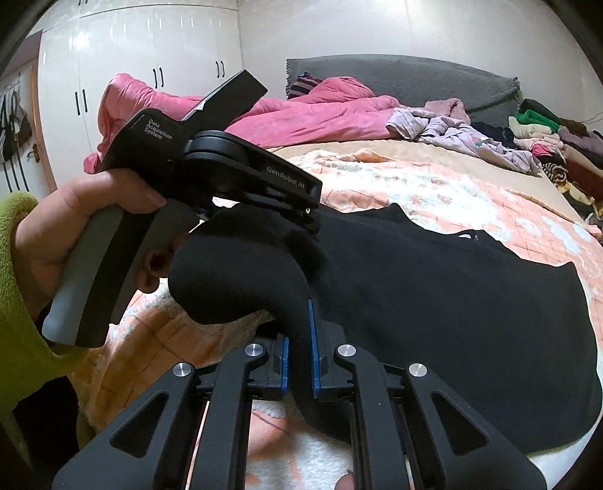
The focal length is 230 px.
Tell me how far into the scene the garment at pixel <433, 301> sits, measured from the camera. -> I'd say 15.5 cm.
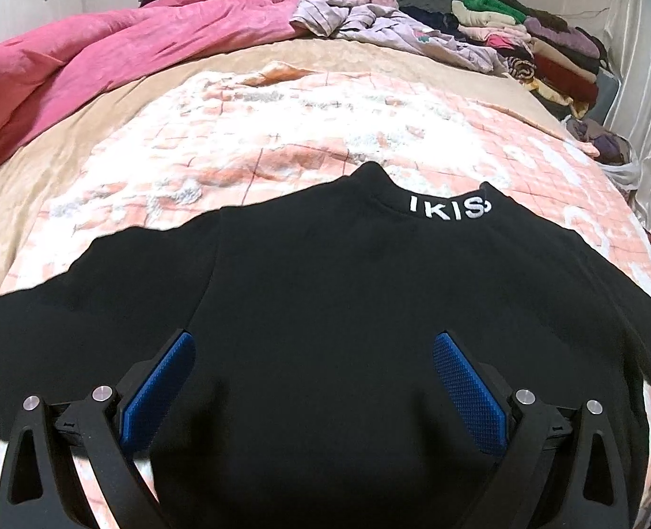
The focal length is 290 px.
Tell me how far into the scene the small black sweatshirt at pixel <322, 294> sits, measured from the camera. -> I'd say 17.2 cm.
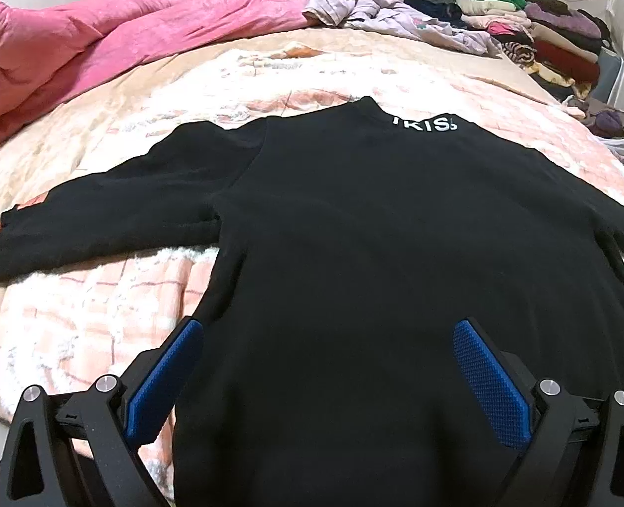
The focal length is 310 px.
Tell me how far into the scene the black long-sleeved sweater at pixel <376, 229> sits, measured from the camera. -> I'd say 21.8 cm.
